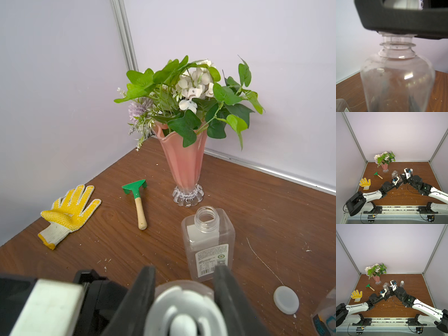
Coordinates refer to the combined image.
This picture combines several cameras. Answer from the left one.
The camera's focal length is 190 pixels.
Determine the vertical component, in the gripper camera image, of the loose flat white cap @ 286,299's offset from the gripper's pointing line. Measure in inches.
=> Down 10.3 inches.
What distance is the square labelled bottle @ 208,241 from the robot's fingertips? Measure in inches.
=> 9.4 inches.
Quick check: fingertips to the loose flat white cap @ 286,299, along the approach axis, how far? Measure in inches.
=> 5.8 inches.
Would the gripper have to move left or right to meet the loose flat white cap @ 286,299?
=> Right.
